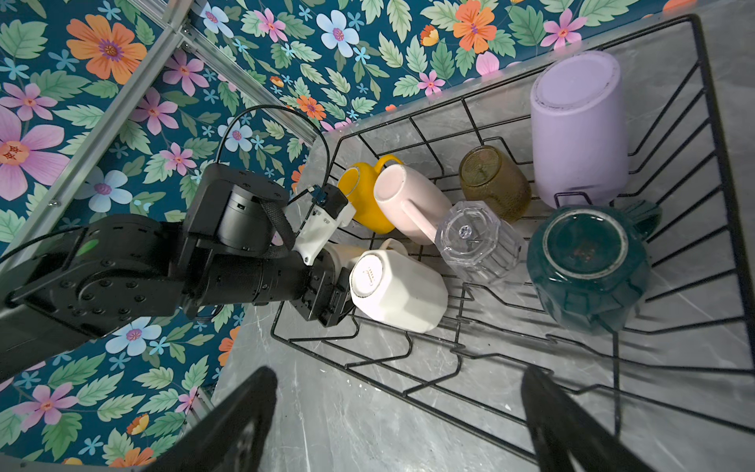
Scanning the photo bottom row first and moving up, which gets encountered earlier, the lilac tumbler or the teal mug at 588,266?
the teal mug

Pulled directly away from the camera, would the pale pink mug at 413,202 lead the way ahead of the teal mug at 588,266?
yes

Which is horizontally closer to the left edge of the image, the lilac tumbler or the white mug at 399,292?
the white mug

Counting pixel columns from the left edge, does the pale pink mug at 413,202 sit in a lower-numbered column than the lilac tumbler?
yes

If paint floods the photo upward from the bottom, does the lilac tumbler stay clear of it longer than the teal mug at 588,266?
yes

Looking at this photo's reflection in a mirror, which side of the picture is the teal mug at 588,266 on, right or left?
left

